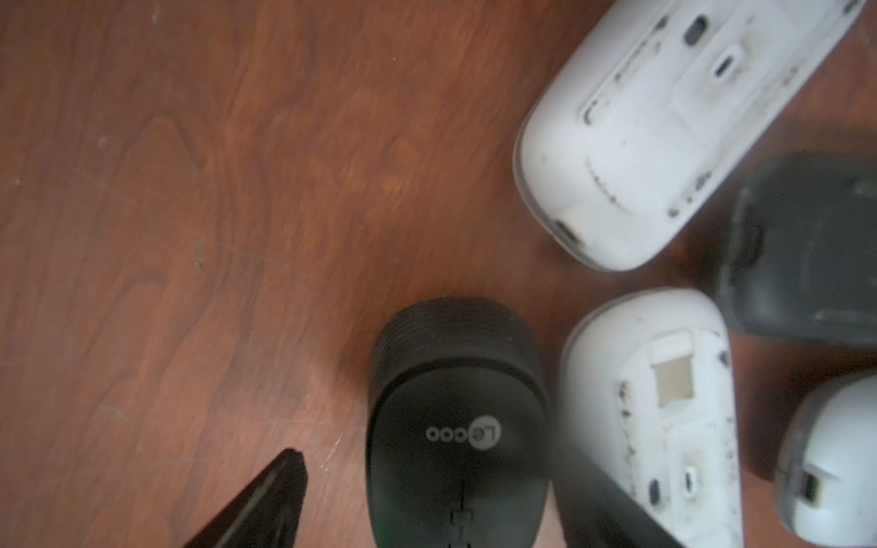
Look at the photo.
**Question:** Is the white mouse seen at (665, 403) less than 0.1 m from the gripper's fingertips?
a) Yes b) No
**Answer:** a)

